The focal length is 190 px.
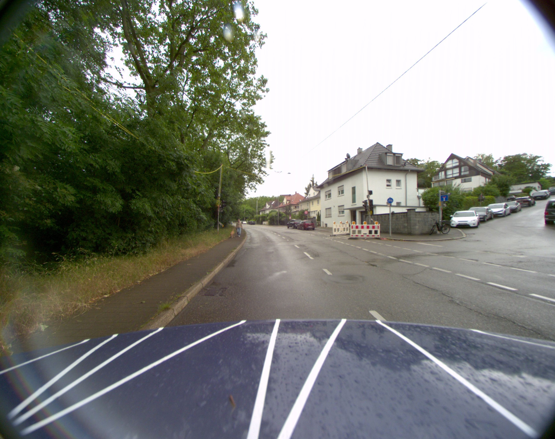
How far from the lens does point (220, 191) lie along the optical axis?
51.9 ft

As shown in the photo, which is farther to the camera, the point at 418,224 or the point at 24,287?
the point at 418,224

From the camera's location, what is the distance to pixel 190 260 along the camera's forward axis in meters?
7.67

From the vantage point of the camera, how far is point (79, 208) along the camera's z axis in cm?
461

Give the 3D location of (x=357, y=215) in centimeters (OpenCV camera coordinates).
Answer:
(958, -71, 2379)

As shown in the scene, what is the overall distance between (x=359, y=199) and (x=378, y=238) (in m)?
11.3

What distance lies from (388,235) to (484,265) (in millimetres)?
9776

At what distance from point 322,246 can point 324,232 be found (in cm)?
1153

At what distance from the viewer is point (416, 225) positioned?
1418 centimetres

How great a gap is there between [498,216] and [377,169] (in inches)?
637

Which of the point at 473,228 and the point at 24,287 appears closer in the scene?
the point at 24,287

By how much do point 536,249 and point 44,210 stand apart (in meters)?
16.8

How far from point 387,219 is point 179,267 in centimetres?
1641

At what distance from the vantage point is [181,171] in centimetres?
566

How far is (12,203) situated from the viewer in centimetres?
345

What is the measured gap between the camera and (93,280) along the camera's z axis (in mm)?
3570

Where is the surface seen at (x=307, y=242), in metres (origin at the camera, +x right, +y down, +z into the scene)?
(2.00, 1.49, 13.62)

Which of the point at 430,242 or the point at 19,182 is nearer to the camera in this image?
the point at 19,182

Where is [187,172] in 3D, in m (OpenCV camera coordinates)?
(-2.78, -1.52, 5.98)

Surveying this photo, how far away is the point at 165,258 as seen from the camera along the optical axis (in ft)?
21.5

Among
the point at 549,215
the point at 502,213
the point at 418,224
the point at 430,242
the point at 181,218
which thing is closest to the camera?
the point at 181,218

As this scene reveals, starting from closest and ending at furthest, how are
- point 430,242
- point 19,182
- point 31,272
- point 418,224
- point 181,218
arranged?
1. point 19,182
2. point 31,272
3. point 181,218
4. point 430,242
5. point 418,224

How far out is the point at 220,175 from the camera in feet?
51.5
